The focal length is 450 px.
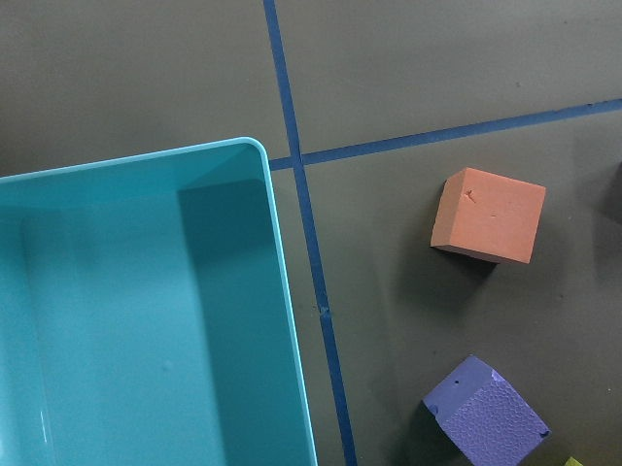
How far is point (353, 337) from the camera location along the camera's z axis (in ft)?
1.296

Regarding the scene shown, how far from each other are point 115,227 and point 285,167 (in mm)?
158

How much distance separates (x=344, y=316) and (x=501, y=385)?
0.134m

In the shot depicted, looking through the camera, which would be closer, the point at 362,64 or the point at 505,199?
the point at 505,199

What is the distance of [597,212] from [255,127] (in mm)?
312

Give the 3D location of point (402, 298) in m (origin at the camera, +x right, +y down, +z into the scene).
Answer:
(0.080, 0.055, 0.396)

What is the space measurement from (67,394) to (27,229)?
148 millimetres

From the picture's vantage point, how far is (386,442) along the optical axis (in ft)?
1.286

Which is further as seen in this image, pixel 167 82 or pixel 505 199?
pixel 167 82

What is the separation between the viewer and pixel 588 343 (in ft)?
1.297

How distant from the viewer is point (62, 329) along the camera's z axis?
39.2 cm

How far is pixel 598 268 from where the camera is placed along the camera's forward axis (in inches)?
15.65

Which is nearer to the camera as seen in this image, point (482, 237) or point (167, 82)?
point (482, 237)

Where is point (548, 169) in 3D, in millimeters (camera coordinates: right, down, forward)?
(210, -59, 400)

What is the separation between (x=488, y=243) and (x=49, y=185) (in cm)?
32.4

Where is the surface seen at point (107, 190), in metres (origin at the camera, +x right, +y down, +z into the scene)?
(-0.163, -0.036, 0.361)

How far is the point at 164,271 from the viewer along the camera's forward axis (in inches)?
15.53

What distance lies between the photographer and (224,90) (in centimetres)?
40.1

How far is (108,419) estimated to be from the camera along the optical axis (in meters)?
0.390

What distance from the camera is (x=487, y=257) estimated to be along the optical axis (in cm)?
36.2

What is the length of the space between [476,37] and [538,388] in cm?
31.6
